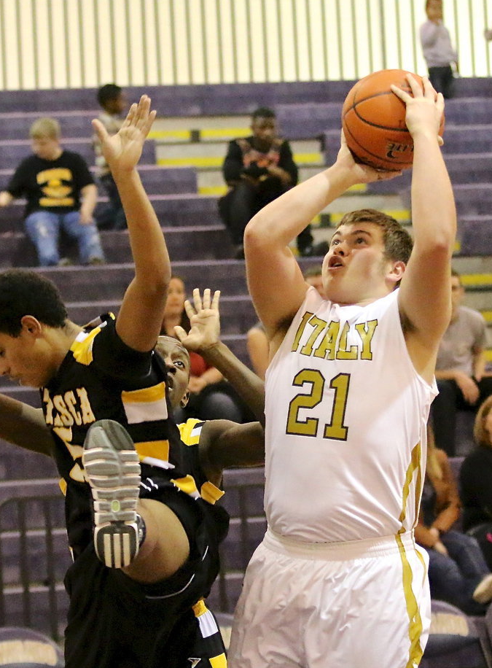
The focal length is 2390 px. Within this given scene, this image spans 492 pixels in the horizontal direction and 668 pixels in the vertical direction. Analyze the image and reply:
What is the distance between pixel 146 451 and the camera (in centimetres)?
713

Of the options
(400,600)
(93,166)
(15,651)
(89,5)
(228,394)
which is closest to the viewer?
(400,600)

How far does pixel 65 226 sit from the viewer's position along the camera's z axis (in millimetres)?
19604

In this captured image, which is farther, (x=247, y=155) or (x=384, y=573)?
(x=247, y=155)

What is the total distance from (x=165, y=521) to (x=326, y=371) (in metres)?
0.65

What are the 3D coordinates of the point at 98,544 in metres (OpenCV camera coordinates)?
(-0.39, 0.56, 6.33)

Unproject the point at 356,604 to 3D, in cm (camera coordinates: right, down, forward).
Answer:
(31, 75, 665)

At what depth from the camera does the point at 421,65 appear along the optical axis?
2967 centimetres

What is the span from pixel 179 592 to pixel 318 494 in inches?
22.5

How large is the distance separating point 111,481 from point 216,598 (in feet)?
27.4

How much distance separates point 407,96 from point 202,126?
18686mm

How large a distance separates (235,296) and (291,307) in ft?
38.9

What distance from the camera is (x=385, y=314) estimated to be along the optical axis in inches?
280

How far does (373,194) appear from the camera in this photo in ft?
75.0

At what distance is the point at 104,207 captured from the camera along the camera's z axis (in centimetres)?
2081

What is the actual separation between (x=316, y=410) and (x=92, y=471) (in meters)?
0.85

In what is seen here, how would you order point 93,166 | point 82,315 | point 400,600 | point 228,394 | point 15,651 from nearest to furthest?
point 400,600
point 15,651
point 228,394
point 82,315
point 93,166

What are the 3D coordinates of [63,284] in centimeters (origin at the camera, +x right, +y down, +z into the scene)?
(-145, -39, 1889)

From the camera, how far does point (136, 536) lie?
637 cm

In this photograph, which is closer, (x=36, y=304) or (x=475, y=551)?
(x=36, y=304)

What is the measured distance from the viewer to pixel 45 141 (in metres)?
19.5

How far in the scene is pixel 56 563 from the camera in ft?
48.3

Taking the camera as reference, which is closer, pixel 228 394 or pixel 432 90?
pixel 432 90
